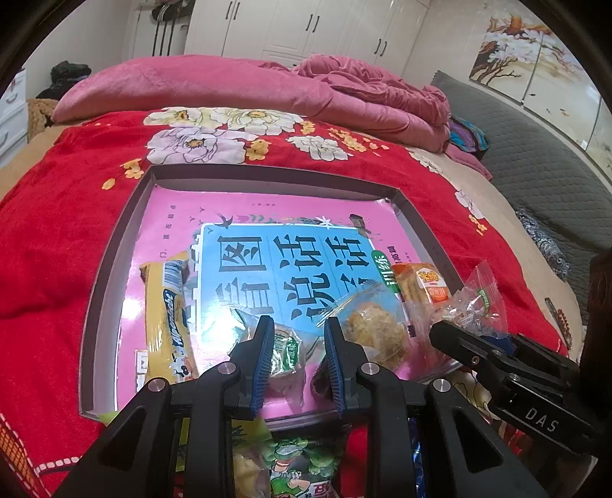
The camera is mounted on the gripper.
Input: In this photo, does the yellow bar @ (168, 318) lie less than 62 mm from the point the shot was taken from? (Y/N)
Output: N
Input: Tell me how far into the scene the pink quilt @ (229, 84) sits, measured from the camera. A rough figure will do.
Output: About 406 mm
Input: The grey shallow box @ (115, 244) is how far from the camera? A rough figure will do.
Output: About 134 mm
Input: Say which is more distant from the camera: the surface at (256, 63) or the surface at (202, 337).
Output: The surface at (256, 63)
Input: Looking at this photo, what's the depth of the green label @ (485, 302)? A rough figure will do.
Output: About 124 mm
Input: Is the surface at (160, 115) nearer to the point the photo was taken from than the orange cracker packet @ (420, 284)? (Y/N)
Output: N
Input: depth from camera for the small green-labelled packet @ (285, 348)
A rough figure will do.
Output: About 125 mm
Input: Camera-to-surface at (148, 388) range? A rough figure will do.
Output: About 61 mm
